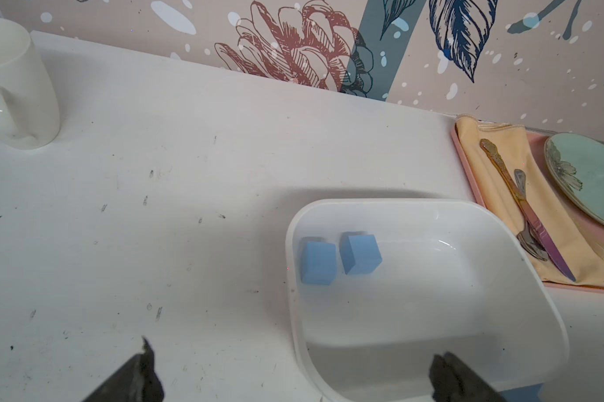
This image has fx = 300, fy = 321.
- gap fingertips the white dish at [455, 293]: 30.2 cm
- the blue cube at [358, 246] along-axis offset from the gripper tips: 18.9 cm
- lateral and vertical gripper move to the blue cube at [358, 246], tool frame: 7.0 cm right, then 9.0 cm down
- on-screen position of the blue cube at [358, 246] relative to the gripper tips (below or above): above
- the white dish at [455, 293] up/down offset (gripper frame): 15.0 cm down
